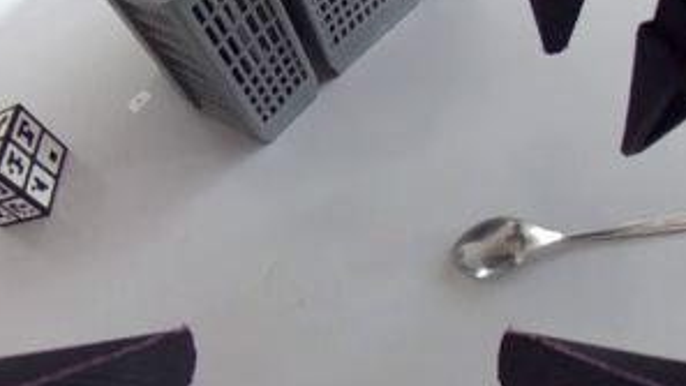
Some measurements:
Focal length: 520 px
Give me the depth of the spoon at (495, 250). Give it in meters. Leave out the unit.
=> 0.235
Please report the distance between the lens and the surface at (486, 82). Give it in meters. Leave out the unit.
=> 0.288
Quick one: depth of the surface at (296, 354)? Give it in meters. Leave out the unit.
=> 0.237
Camera-wise, the surface at (72, 236) or the surface at (615, 294), which is closer?
=> surface at (615, 294)
how far away is the surface at (289, 294) from the spoon at (495, 250)
Give it in meters. Leave out the unit.
=> 0.102
i need the depth for the surface at (460, 28)
Give it in meters. Leave out the unit.
=> 0.314
